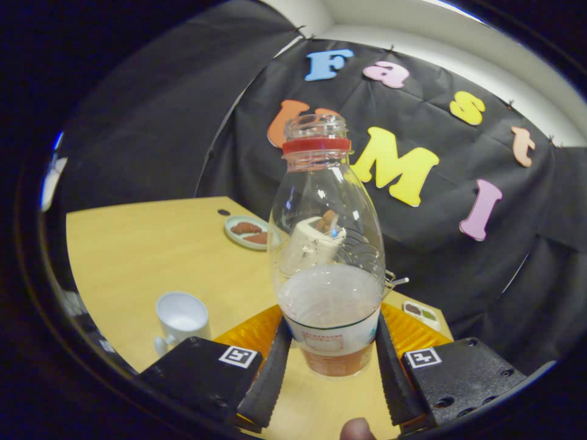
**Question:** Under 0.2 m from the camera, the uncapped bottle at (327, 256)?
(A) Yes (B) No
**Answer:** A

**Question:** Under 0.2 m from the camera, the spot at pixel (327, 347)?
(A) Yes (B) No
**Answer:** A

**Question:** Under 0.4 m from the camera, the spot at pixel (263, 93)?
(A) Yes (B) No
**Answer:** B

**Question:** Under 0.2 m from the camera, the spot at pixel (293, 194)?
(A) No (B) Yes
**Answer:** B

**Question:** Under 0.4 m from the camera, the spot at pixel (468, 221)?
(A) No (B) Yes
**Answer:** A

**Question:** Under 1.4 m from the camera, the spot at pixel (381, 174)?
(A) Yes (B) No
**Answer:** A

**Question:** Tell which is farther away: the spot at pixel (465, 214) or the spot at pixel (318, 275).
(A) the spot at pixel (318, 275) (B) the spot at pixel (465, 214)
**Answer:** B

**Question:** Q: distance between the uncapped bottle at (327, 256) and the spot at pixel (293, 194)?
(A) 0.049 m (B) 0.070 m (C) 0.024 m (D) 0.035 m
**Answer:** D

